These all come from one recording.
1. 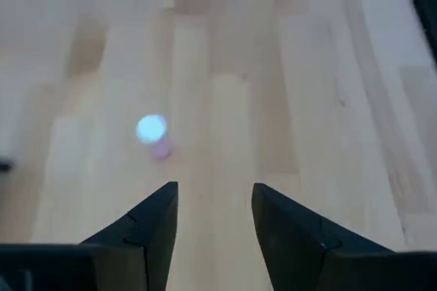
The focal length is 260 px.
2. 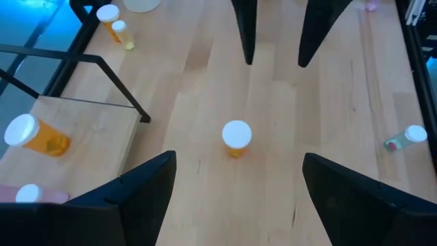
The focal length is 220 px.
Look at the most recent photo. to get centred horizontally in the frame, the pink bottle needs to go right.
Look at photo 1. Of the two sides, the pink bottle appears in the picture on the left.
